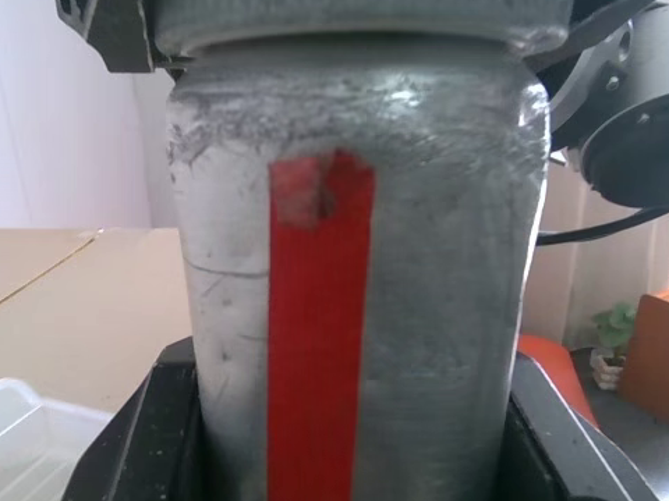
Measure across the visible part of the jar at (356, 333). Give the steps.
Actual size: about 3.7 cm
Opposite edges: (194, 341), (517, 326)
Size in pixels = sqrt((517 - 194)^2 + (341 - 326)^2) = 323 px
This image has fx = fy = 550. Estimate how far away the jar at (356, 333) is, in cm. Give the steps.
Depth = focal length * actual size / size in pixels = 550 * 3.7 / 323 = 6.3 cm
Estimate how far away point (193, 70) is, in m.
0.061
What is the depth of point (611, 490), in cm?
5.8
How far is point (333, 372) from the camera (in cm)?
5.8
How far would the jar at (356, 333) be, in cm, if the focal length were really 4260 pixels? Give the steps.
Depth = focal length * actual size / size in pixels = 4260 * 3.7 / 323 = 48.8 cm
